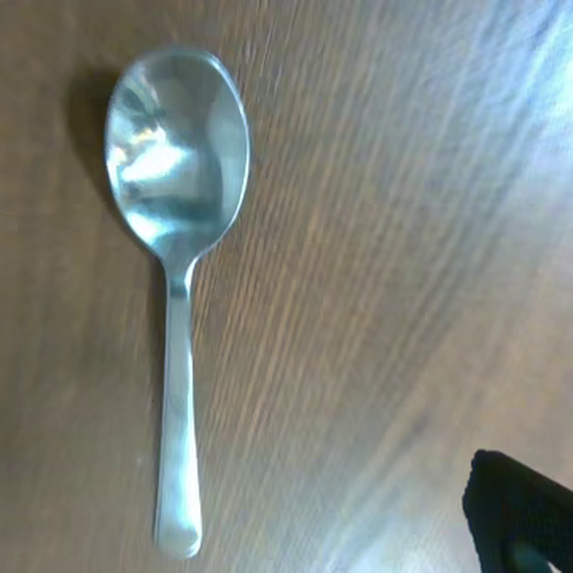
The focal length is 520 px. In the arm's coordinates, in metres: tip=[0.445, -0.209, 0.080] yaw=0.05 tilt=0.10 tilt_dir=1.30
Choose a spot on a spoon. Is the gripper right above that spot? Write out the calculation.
Spoon: at (177, 129)
Going straight down, the gripper lands at: (209, 304)
Offset right in the picture ≈ -0.009 m
Offset up in the picture ≈ 0.058 m
Picture right, in the arm's axes = (cos(yaw), sin(yaw)) = (cos(0.05), sin(0.05)) = (0.999, 0.050)
Picture up, in the arm's axes = (-sin(yaw), cos(yaw)) = (-0.050, 0.999)
Move = offset right · picture right + offset up · picture up = -0.009 · (0.999, 0.050) + 0.058 · (-0.050, 0.999) = (-0.012, 0.057) m
New position = tip + move = (0.445, -0.209) + (-0.012, 0.057) = (0.433, -0.152) m
Distance to move = √((-0.012)² + 0.057²) = 0.058 m
Lined up (within 0.02 m)? 0.058 ≥ 0.02, so no
